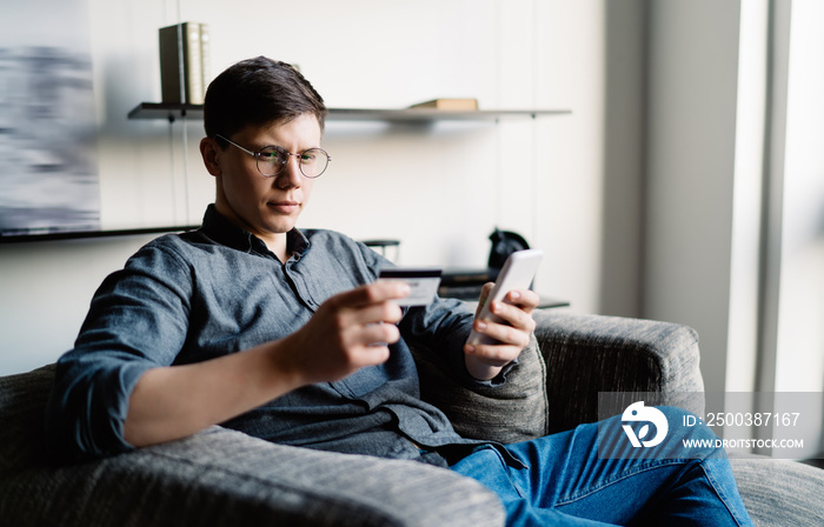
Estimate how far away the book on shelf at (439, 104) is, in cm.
228.9
